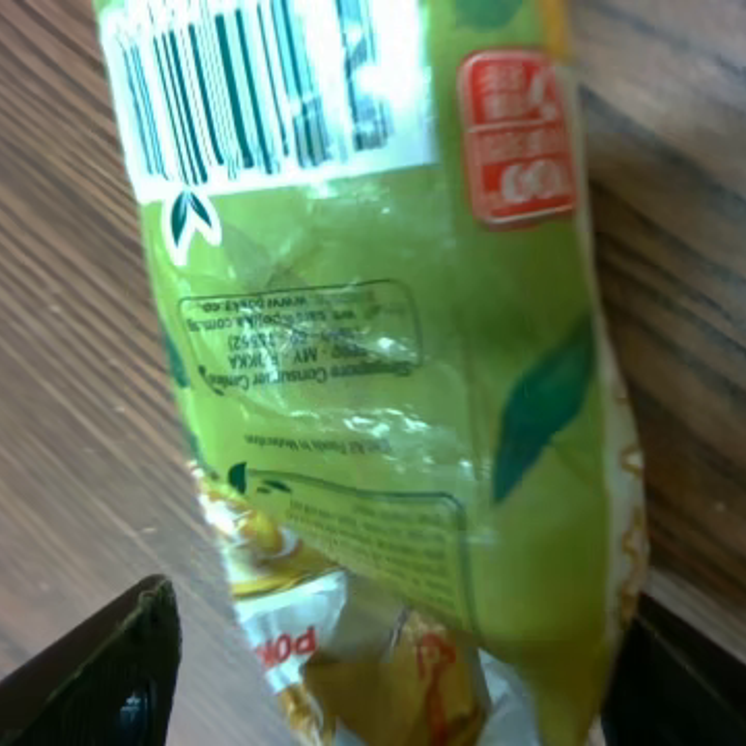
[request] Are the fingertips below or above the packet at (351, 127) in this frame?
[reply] The fingertips appear below the packet at (351, 127) in the frame.
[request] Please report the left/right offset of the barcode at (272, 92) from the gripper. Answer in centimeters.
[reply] Looks like 1.0 cm to the left.
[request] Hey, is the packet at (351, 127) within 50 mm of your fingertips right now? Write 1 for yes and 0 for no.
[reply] 0
